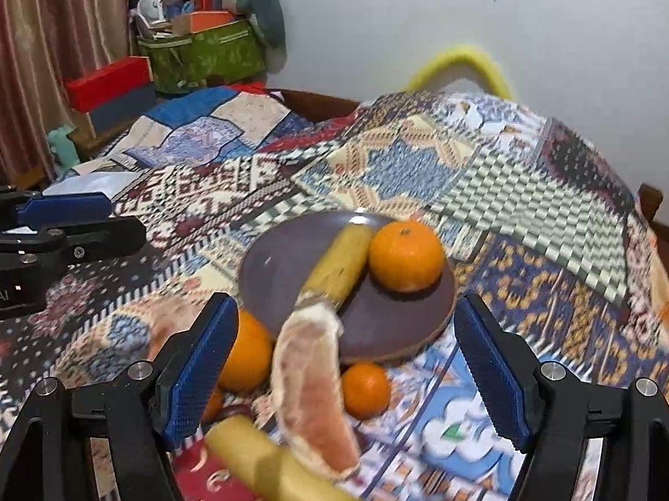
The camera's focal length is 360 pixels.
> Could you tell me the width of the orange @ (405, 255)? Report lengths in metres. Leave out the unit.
0.068
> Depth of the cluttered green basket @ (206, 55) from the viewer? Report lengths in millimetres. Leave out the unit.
1354
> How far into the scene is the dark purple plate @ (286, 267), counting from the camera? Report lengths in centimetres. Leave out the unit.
32.3
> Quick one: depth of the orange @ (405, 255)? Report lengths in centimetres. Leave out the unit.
28.7
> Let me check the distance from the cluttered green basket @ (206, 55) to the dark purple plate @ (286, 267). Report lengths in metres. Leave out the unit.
1.375
